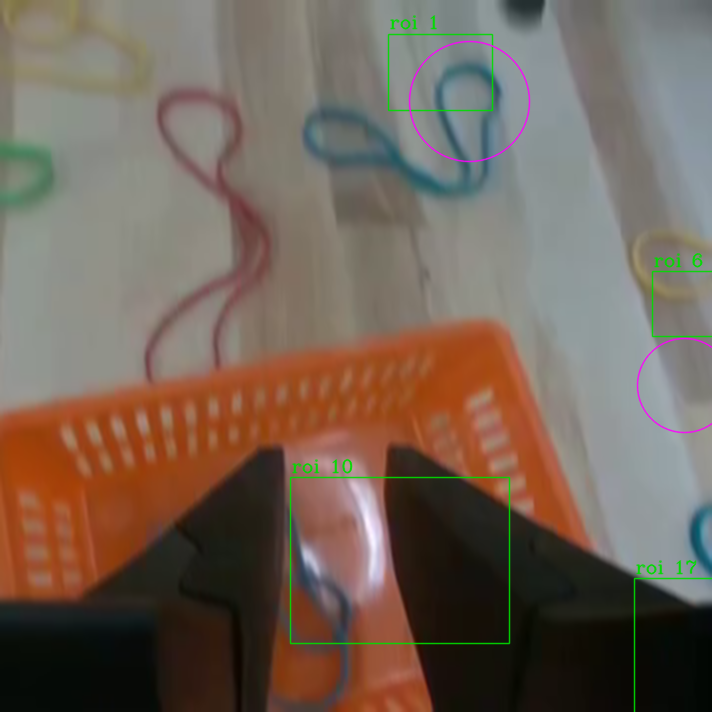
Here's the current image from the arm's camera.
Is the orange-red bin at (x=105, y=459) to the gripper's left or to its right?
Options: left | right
left
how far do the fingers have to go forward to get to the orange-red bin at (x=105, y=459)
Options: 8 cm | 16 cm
8 cm
